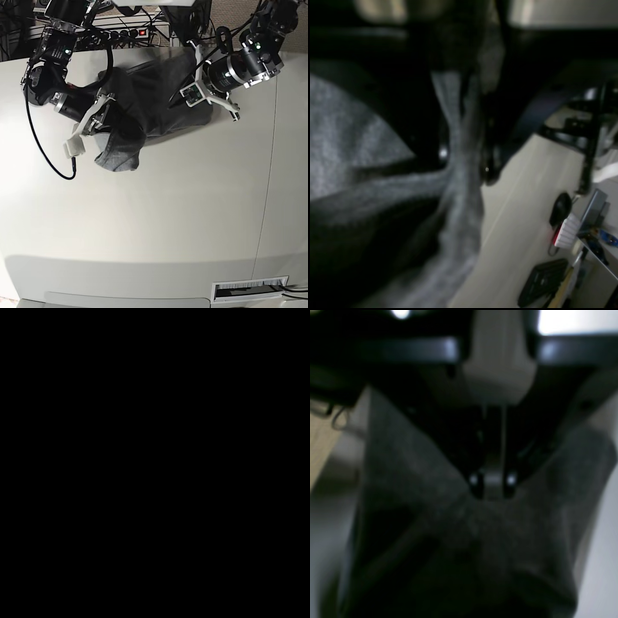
Q1. Which is farther out, point (311, 426) or point (370, 405)?
A1. point (311, 426)

Q2. What's the camera's distance to point (485, 369)? [inches] Number only.
A2. 6.1

Q3. What distance separates point (506, 373) from the camera? [inches] Number only.
A3. 6.1

Q4. Camera distance of point (617, 417)? [inches] Number only.
A4. 6.2

Q5. How far into the scene is point (345, 527), counting from the camera? [inches] Number only.
A5. 6.7

Q6. Please tell me the depth of point (331, 506) as seen from the camera. [inches] Number only.
A6. 6.7

